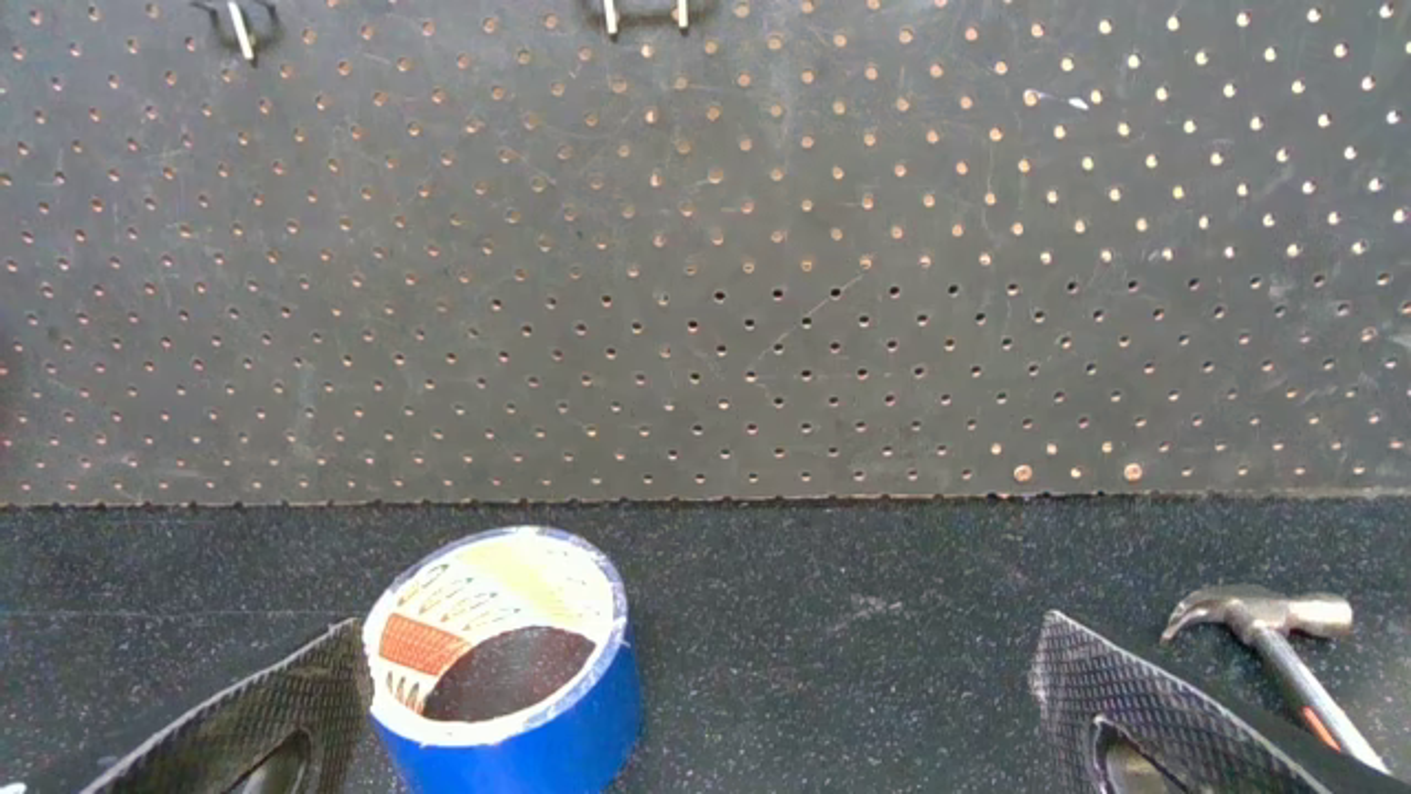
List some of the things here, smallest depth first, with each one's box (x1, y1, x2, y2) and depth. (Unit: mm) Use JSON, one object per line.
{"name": "claw hammer", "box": [1162, 584, 1389, 774], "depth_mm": 263}
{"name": "blue tape roll", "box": [364, 527, 642, 794], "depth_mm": 274}

